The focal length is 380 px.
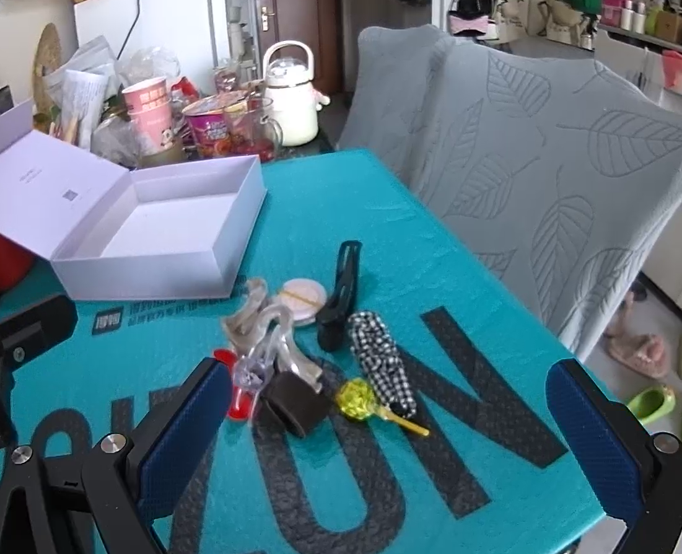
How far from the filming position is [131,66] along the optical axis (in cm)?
72.5

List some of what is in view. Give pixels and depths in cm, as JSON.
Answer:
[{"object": "yellow lollipop", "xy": [358, 399], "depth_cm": 25.0}, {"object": "round beige compact", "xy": [303, 298], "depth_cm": 34.5}, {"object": "open white box", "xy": [163, 235], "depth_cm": 47.0}, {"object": "checked scrunchie", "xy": [383, 359], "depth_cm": 27.7}, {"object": "black hair clip", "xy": [342, 290], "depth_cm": 34.0}, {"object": "dark brown block", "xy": [296, 405], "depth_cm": 23.3}]

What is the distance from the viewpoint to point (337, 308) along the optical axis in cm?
31.4

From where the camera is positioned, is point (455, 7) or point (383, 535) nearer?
point (383, 535)

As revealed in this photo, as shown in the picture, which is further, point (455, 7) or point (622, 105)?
point (455, 7)

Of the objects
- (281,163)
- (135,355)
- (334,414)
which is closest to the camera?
(334,414)

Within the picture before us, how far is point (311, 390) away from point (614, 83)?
0.501m

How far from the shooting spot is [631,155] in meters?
0.311

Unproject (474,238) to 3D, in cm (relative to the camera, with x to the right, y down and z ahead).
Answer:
(19.5, -5.5, 53.1)

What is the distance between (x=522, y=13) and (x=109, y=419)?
2435 mm

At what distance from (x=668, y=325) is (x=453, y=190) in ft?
4.134

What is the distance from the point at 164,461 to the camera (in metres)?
0.073

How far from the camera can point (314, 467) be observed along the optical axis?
0.235 metres

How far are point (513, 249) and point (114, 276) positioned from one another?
48.9 centimetres

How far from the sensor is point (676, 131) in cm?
24.9

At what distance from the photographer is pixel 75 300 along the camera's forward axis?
386mm

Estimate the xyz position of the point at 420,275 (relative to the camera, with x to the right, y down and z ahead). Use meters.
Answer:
(0.077, -0.001, 0.369)

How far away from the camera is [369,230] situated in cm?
43.7
